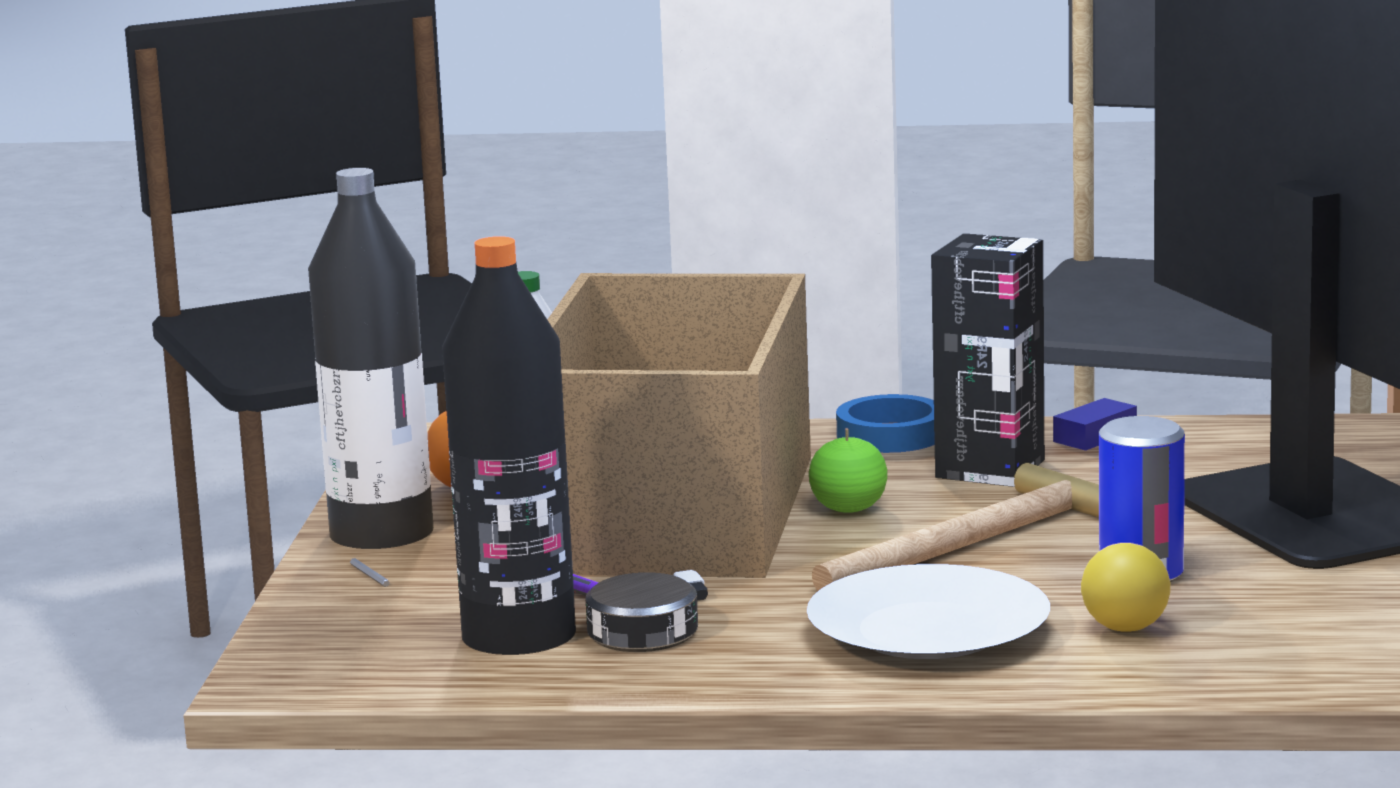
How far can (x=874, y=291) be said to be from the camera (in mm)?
4199

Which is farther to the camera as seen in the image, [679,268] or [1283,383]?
[679,268]

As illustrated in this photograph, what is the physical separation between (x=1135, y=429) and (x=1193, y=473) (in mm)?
284

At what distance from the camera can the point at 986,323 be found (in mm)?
2625

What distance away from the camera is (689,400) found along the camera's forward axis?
243.7 centimetres

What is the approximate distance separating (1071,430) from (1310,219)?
0.378 metres

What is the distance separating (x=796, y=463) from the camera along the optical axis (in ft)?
8.716

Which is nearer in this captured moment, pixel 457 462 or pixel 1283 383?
pixel 457 462

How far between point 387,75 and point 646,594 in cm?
195.7

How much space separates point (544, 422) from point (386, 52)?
6.426 feet

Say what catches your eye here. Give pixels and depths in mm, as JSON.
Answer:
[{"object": "can", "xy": [641, 612], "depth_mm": 2322}, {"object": "hammer", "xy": [972, 526], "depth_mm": 2511}]

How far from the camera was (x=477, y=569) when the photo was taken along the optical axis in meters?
2.326

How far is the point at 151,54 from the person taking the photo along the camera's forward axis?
158.62 inches

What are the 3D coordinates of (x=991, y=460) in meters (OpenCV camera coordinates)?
(0.251, 0.057, 2.660)

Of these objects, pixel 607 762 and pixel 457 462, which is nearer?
pixel 457 462

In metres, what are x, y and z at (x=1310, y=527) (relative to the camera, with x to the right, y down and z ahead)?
(0.494, 0.108, 2.505)

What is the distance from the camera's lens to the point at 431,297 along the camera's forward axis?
417.2 centimetres

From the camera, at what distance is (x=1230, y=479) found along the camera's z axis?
2.625 m
